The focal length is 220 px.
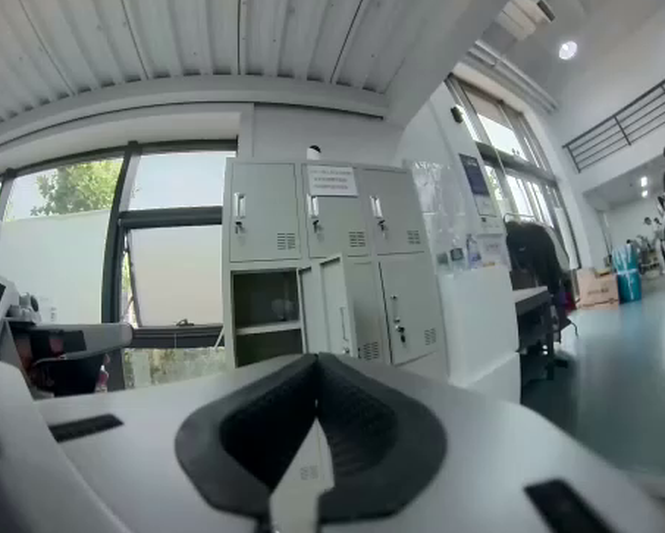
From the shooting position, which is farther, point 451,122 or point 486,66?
point 486,66

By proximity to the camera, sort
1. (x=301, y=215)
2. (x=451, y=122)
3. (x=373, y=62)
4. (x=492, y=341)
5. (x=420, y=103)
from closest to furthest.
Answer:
1. (x=301, y=215)
2. (x=492, y=341)
3. (x=373, y=62)
4. (x=420, y=103)
5. (x=451, y=122)

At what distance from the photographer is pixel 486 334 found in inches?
37.88

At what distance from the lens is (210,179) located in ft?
4.876

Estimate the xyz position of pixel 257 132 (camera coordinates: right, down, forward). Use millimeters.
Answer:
(-517, -930, 1330)

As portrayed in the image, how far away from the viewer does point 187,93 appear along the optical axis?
108.9 centimetres

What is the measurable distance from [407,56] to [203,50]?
150.2cm

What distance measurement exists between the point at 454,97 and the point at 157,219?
4.151 metres

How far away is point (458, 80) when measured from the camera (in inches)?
116.00

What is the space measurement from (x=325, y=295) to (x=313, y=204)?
389 millimetres

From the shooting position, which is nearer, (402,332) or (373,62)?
(402,332)

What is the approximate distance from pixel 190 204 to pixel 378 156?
1.486 meters

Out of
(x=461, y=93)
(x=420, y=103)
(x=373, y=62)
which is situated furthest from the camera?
(x=461, y=93)

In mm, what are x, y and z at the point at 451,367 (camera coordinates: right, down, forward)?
(565, 486, 960)

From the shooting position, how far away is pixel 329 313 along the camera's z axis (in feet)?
2.226

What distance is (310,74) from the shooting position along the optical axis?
135.5 centimetres

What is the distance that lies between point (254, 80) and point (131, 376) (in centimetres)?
235.4

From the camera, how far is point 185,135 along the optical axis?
4.500ft

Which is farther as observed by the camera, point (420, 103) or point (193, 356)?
point (420, 103)

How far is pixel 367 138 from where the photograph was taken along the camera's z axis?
5.223ft

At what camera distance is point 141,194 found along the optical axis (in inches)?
51.73

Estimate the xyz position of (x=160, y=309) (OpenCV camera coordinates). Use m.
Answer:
(-1.201, 0.326, 1.310)

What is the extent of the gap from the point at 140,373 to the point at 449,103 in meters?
4.015
